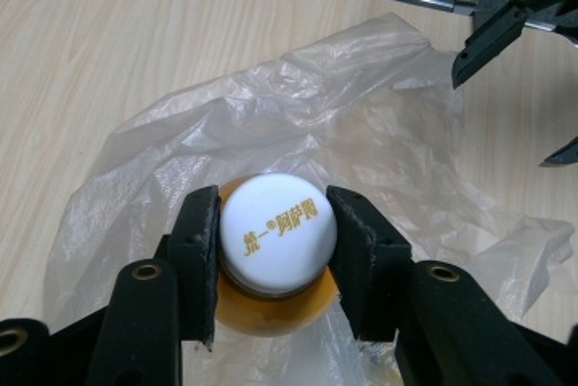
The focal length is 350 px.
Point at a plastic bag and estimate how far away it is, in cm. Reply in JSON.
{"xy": [341, 116], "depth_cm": 27.5}
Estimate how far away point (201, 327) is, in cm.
7.8
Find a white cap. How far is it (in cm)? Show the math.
Position in the image: (278, 225)
Opposite edges: (278, 174), (278, 295)
Apparent size = 295 - 174 = 121 px
Actual size ≈ 3.2 cm
Depth = focal length · actual size / apparent size = 350 · 3.2 / 121 = 9.3 cm
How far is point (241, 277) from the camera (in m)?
0.089
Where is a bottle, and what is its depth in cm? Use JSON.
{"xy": [276, 288], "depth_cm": 8.8}
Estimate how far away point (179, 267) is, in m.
0.075
